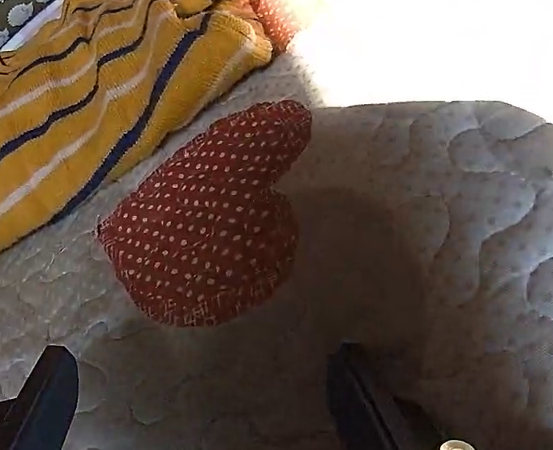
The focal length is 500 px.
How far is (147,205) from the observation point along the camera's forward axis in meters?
0.18

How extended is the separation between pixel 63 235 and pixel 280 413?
13.7 cm

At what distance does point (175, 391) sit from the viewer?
126mm

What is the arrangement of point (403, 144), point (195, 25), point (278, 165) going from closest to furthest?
point (403, 144), point (278, 165), point (195, 25)

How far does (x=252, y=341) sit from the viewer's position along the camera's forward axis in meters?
0.12

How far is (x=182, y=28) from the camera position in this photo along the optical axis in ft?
0.64

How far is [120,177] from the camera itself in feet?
0.67

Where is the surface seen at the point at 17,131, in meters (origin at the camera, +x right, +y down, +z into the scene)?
(-0.119, -0.044, 0.207)

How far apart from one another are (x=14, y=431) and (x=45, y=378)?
0.02m

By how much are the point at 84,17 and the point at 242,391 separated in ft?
0.74

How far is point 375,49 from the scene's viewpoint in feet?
0.56

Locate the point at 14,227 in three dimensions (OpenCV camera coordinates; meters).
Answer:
(-0.122, 0.001, 0.210)

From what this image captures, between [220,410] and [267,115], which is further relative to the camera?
[267,115]

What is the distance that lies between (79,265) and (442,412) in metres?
0.14

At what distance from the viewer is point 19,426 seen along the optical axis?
78 mm

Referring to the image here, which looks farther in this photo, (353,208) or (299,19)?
(299,19)

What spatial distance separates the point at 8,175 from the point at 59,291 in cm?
6.7

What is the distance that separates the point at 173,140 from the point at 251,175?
0.06 meters

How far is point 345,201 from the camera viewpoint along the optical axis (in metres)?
0.14

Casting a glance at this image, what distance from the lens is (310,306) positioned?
0.404 ft

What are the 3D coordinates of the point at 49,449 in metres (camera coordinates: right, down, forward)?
(-0.046, 0.048, 0.089)

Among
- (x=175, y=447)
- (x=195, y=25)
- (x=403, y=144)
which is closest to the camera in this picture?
(x=175, y=447)

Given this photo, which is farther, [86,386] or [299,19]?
[299,19]
